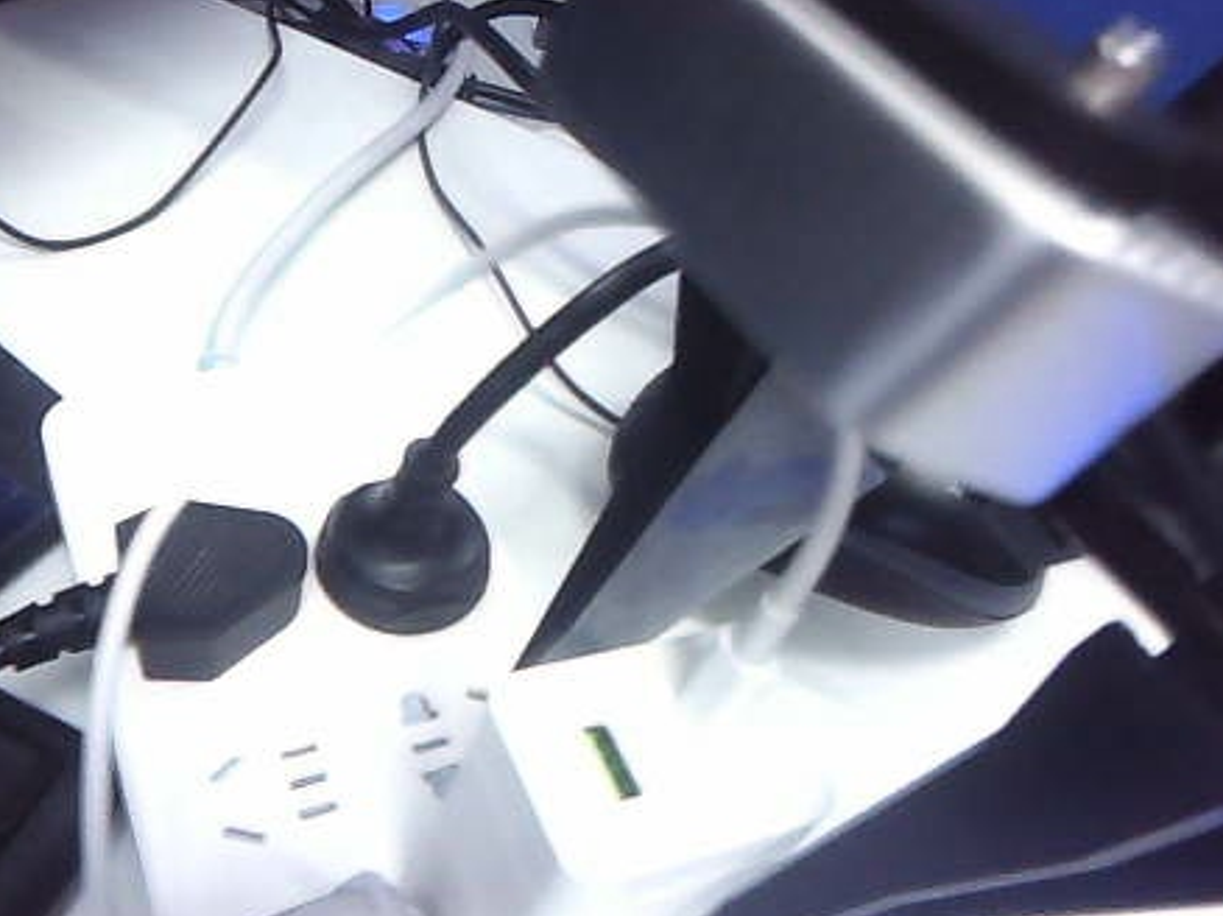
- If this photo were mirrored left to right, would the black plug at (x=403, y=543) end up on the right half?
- Yes.
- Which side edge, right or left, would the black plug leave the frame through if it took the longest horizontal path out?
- Right.
